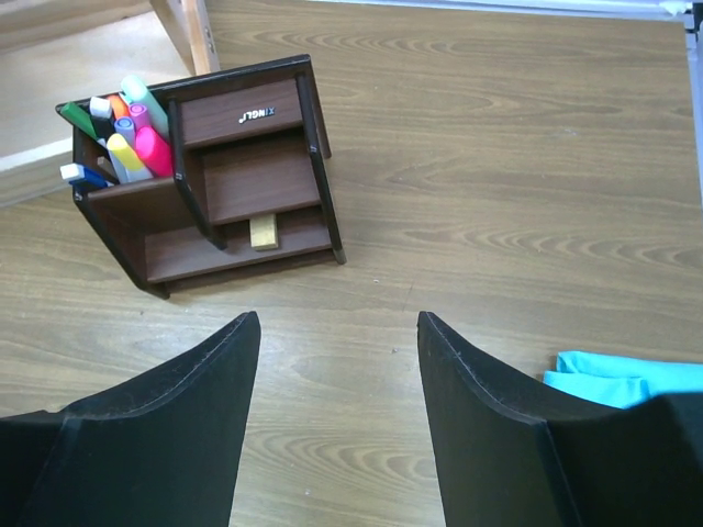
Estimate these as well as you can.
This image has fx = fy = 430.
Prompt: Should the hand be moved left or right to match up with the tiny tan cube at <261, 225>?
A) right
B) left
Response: B) left

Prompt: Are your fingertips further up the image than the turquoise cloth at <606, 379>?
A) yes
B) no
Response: A) yes

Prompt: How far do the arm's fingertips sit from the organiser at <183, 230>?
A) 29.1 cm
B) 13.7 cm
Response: A) 29.1 cm

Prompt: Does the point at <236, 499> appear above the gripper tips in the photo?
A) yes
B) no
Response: B) no

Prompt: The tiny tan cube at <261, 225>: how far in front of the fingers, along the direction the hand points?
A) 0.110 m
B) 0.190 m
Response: B) 0.190 m

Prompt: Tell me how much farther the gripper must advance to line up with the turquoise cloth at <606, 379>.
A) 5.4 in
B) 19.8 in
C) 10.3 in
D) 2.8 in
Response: D) 2.8 in

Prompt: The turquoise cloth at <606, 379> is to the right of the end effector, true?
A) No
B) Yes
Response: B) Yes

